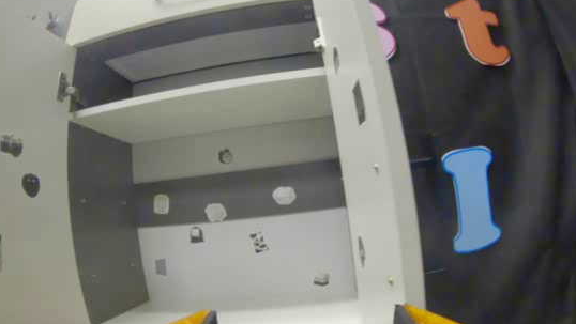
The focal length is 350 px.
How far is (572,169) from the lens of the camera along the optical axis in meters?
0.81

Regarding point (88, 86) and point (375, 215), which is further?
point (88, 86)

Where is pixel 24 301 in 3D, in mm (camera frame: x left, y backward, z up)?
(358, -322, -207)

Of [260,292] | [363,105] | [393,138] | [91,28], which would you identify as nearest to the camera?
[393,138]

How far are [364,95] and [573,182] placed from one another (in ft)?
3.29

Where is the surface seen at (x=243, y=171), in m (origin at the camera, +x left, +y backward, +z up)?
(0.104, -0.793, -0.025)

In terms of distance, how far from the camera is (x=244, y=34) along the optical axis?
0.66 meters

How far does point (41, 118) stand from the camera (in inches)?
17.11

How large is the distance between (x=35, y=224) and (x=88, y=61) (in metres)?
0.39

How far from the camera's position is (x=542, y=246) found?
79.2cm

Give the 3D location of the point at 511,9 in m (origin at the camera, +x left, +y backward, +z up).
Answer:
(-0.771, -0.899, 0.618)

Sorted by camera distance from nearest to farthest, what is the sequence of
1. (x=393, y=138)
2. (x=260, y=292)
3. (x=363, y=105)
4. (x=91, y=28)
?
(x=393, y=138)
(x=363, y=105)
(x=91, y=28)
(x=260, y=292)

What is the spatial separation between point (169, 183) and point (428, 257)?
68.8 cm

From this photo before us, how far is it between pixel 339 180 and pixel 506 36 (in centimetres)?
79.7

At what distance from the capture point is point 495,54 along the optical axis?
0.88 m

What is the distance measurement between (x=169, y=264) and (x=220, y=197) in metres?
0.23

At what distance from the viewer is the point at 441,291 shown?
0.79 metres

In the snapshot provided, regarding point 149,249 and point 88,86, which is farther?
point 149,249

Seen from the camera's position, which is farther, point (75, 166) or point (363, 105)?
point (75, 166)

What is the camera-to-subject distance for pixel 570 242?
0.79 metres

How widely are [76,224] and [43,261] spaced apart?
0.13m

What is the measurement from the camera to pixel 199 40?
651 millimetres

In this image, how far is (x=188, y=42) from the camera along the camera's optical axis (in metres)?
0.65
